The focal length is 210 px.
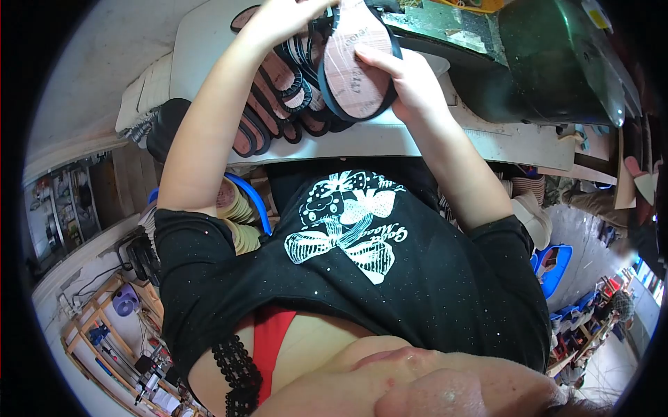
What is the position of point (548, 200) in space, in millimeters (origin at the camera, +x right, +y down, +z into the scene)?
(1306, -92, 910)

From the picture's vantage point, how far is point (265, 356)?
0.151 meters

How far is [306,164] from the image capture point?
47.2 cm

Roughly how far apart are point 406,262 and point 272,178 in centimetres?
44.0

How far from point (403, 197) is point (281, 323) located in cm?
20.6

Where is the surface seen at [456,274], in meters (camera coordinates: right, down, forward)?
(0.104, 0.056, 0.178)

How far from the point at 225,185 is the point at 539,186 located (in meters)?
1.165

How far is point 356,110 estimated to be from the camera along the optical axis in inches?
9.37

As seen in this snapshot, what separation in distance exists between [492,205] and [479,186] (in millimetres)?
43

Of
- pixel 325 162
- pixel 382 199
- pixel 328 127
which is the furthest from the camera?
pixel 325 162

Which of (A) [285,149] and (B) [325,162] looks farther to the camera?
(B) [325,162]

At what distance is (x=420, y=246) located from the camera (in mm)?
195

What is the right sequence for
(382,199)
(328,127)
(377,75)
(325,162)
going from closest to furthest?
1. (377,75)
2. (382,199)
3. (328,127)
4. (325,162)

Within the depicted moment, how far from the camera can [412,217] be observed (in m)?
0.236

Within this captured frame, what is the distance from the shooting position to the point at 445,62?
0.950 ft

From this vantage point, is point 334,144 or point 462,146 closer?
point 462,146

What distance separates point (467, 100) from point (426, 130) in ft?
0.802

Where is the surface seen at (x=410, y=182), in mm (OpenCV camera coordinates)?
(130, -67, 424)

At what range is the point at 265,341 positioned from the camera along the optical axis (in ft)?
0.534

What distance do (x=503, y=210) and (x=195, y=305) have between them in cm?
39.6

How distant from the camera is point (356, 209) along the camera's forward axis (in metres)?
0.292

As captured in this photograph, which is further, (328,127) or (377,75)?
(328,127)

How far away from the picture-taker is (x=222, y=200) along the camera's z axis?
0.414 meters
